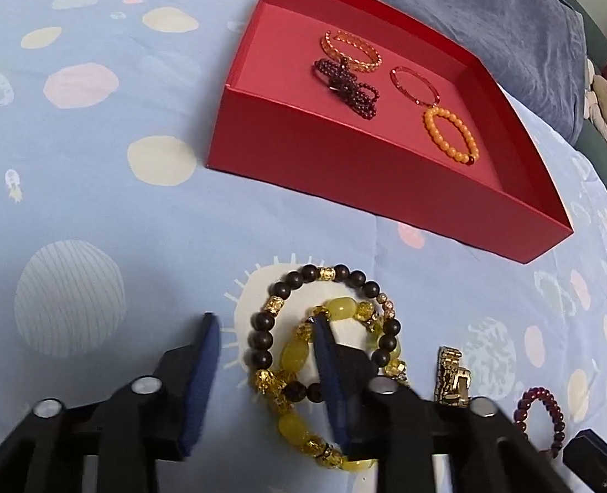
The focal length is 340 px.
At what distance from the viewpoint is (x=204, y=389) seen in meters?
0.086

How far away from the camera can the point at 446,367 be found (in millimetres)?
151

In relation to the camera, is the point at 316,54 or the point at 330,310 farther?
the point at 316,54

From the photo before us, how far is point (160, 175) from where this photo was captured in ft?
0.474

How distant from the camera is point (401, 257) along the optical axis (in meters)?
0.176

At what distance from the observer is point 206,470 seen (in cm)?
9.7

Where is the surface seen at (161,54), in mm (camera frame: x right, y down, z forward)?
(-91, -128, 186)

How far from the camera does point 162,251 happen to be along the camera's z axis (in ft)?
0.423

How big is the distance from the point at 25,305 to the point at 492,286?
0.814 feet

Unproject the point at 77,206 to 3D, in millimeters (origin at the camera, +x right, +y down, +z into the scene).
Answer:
(-96, -17, 121)

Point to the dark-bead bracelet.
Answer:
(380,357)

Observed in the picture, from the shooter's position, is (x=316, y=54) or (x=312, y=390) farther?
(x=316, y=54)

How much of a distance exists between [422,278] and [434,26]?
865 mm

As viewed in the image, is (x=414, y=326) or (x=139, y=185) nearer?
(x=139, y=185)

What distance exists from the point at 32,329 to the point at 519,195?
324mm

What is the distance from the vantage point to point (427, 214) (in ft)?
0.585

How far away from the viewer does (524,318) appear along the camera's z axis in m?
0.198

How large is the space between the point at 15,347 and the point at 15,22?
26.4cm
